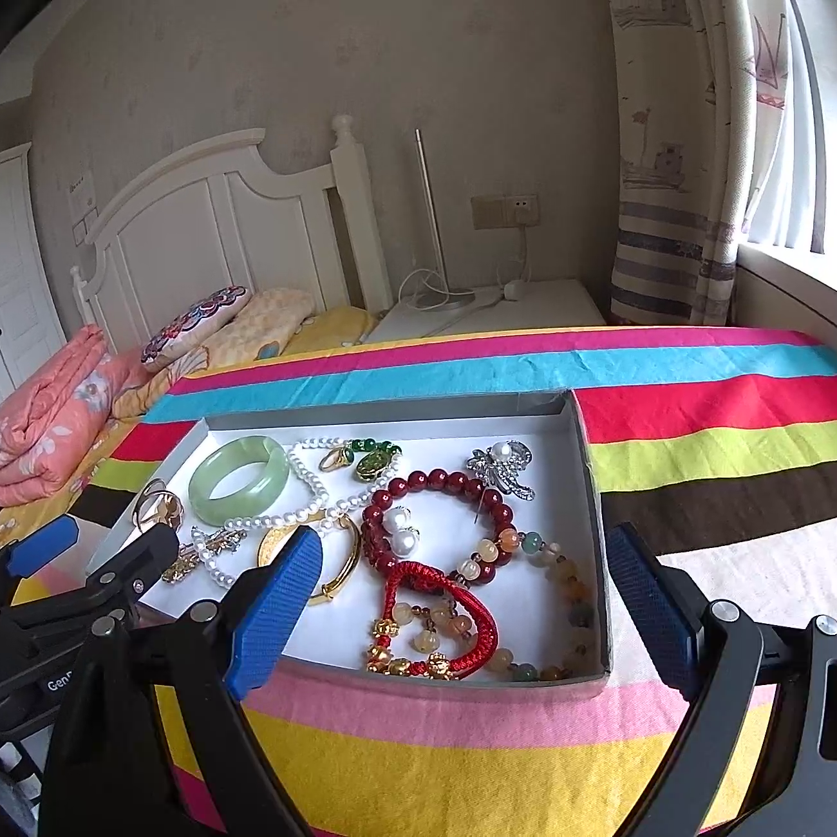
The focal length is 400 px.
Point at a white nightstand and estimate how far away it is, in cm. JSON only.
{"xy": [554, 303], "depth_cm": 85.7}
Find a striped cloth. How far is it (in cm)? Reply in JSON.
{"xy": [743, 449], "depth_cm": 20.8}
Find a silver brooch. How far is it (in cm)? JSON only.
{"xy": [503, 460], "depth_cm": 21.2}
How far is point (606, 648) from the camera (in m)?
0.11
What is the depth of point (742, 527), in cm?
16.4
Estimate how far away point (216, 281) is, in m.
1.05
